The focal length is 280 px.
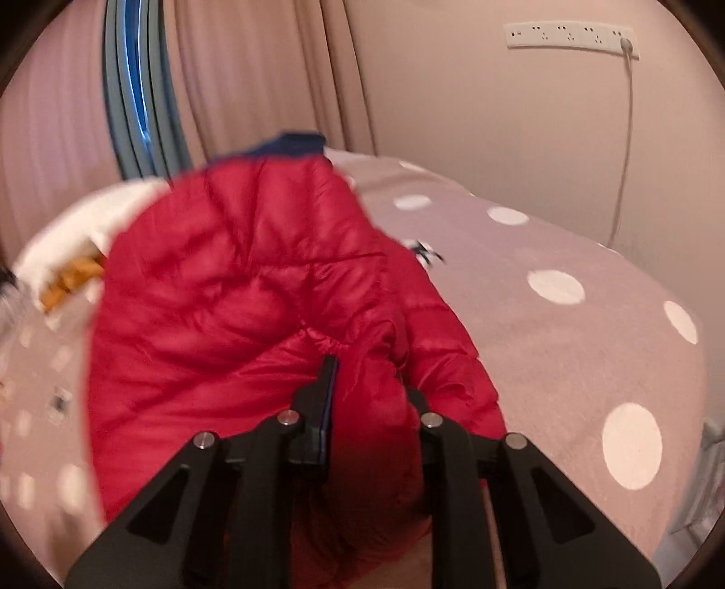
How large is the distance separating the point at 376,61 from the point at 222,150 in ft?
2.765

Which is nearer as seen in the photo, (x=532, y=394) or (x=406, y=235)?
(x=532, y=394)

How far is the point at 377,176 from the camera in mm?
556

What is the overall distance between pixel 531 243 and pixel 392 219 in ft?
0.715

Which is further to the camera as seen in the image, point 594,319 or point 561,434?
point 594,319

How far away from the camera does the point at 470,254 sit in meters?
0.319

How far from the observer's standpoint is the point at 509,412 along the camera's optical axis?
0.532ft

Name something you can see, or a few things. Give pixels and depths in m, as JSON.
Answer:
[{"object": "red puffer jacket", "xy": [235, 317], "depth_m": 0.140}]

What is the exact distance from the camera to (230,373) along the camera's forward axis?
0.450 feet

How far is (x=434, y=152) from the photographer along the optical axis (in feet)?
3.351

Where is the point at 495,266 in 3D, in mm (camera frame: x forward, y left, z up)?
(292, -153, 35)

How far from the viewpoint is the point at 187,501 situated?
0.131 feet

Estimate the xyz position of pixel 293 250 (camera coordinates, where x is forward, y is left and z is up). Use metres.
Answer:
(0.143, 0.036, 0.024)

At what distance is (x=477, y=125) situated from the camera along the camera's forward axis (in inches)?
30.33

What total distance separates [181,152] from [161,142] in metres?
0.119

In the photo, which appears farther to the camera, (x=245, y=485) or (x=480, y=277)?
(x=480, y=277)

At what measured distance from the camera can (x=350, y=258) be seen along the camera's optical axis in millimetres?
141

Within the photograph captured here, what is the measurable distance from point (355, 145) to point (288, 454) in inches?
59.45
